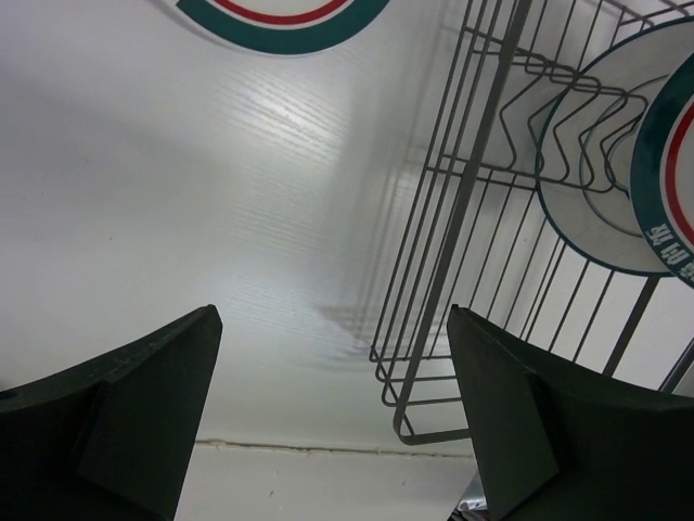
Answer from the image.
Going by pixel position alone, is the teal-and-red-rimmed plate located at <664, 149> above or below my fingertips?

Above.

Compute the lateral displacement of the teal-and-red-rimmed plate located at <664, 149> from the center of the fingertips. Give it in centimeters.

23.8 centimeters to the right.

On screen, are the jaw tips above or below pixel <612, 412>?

Above.

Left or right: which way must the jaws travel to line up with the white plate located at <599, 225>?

Right.

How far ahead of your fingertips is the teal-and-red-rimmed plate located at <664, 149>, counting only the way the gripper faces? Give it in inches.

About 7.0 inches.

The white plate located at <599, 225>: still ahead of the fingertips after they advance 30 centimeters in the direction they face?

No.

